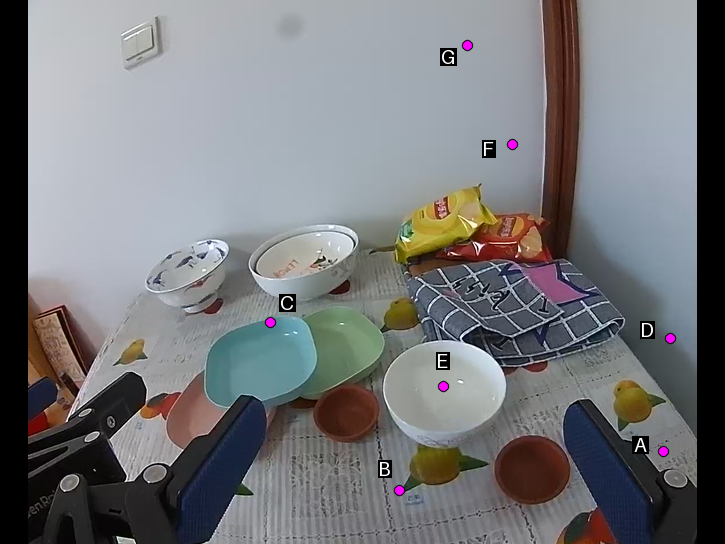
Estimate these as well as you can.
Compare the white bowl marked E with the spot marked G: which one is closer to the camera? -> white bowl marked E
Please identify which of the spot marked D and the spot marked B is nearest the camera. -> spot marked B
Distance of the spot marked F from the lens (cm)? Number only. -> 65.6
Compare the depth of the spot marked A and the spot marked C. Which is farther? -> spot marked C
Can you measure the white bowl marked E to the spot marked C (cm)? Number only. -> 23.8
